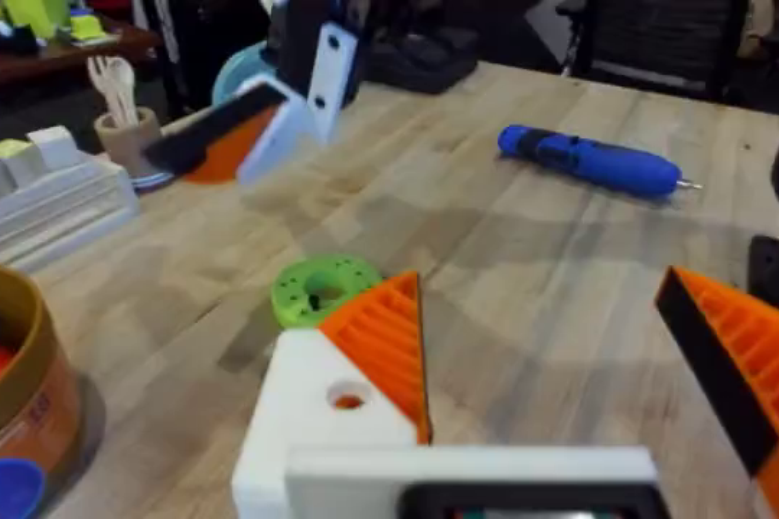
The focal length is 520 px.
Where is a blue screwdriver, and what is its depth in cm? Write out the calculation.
Pixel: (590, 159)
Opposite edges: (498, 142), (694, 185)
Size in the image = √((694 − 498)² + (185 − 142)²) = 201 px
Real size ≈ 22.2 cm
Depth = focal length × real size / size in the image = 520 × 22.2 / 201 = 57.4 cm
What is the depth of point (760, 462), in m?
0.114
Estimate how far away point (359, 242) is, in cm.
49.5
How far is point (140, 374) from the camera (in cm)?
36.4
